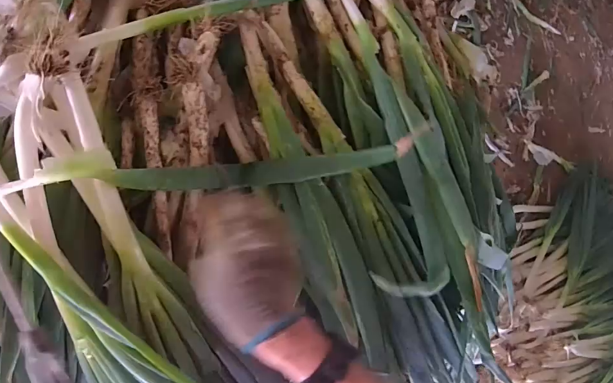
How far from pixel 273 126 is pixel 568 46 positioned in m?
1.784

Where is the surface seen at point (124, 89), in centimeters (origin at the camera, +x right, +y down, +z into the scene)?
(-26.5, -15.9, 53.2)

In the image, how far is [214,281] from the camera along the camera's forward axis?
374 millimetres

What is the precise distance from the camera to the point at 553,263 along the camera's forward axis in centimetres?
131.7

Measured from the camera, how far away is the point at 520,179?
4.728 feet

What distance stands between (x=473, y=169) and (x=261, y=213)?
516 millimetres

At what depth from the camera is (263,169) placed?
0.541m

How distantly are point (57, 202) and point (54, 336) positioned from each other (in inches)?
6.92

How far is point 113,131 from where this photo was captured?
1.586ft

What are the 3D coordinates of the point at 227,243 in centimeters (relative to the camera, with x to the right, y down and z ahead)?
(-7.7, 5.1, 37.7)

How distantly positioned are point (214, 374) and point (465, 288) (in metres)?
0.398

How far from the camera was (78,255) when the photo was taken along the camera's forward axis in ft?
1.460

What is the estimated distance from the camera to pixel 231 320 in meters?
0.366

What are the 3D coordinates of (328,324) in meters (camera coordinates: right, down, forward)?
(0.041, 0.213, 0.617)

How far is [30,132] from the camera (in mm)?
338

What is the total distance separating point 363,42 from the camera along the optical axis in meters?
0.635
